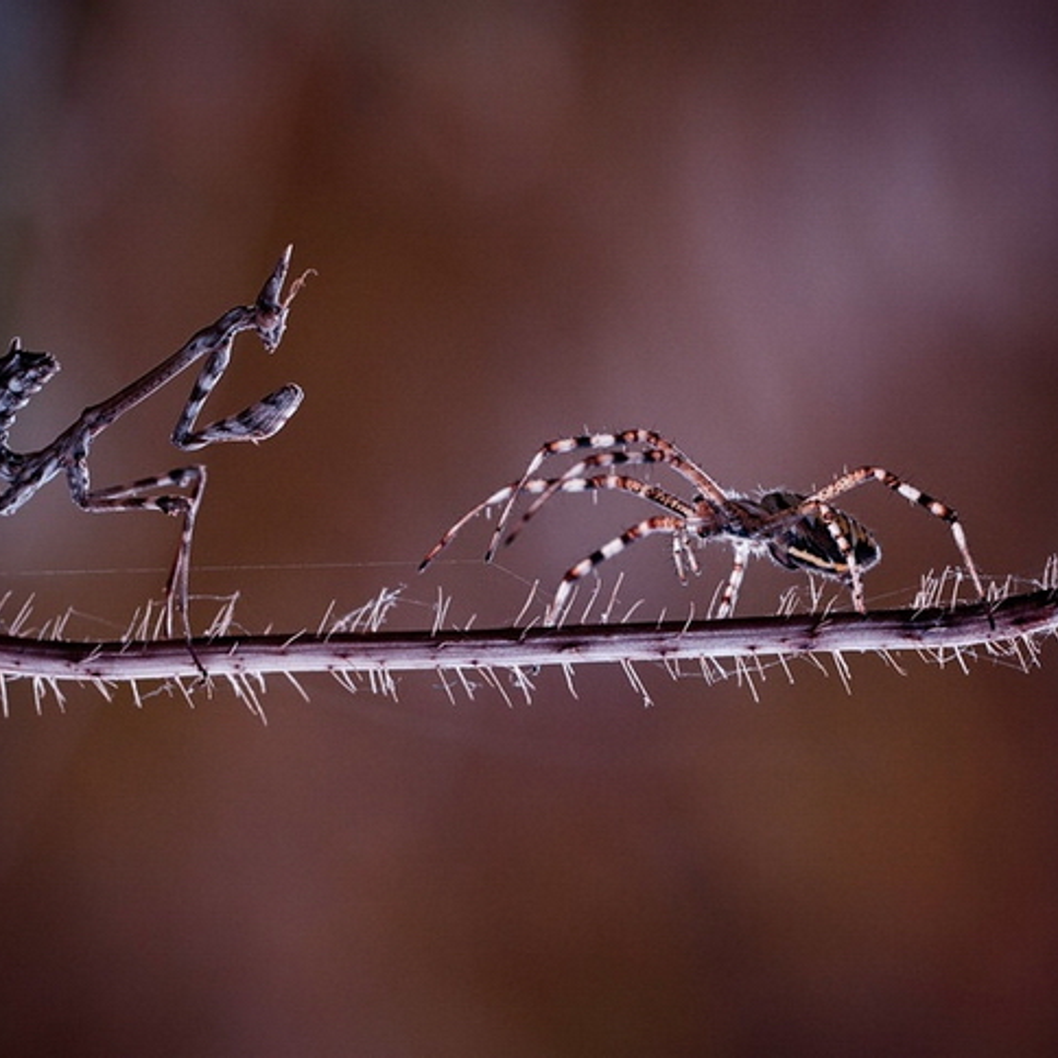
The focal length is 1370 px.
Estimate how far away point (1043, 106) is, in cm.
14.2
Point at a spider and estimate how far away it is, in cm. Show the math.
Location: (709, 519)
Endpoints: (455, 523), (962, 541)
Apparent span = sqrt((962 - 455)^2 + (541 - 523)^2) = 507 px
Physical span: about 3.7 cm
Depth = focal length * physical span / apparent span = 1370 * 3.7 / 507 = 10.0 cm
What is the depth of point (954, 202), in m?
0.144
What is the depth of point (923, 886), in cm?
14.6
